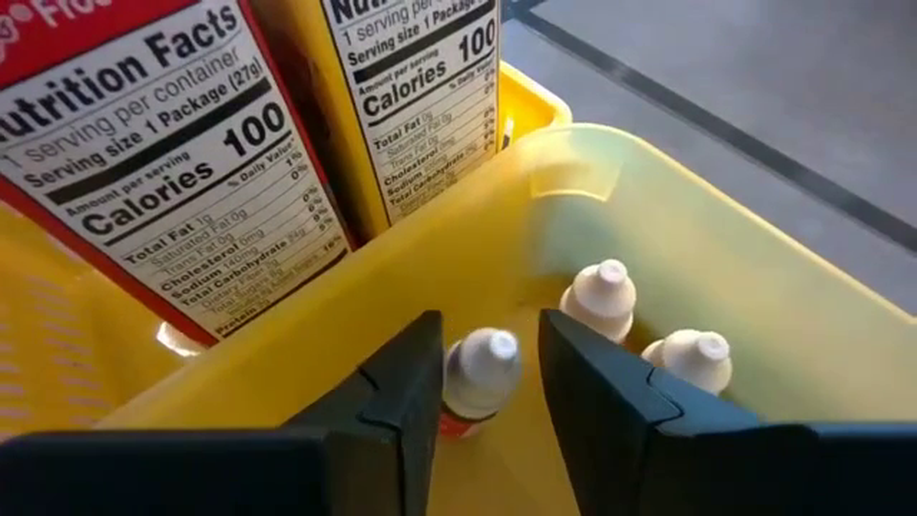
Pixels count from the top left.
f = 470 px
Q1. Align with the orange label @ <454, 426>: left or right?
A1. left

Q2. Align with the pale yellow-green tray @ <672, 201>: left or right?
A2. right

Q3. Report the pale yellow-green tray @ <672, 201>'s offset above or below the gripper's aim line in the end effector's frame. In meters, please. Just the number. Use signs: + is up.
A3. 0.03

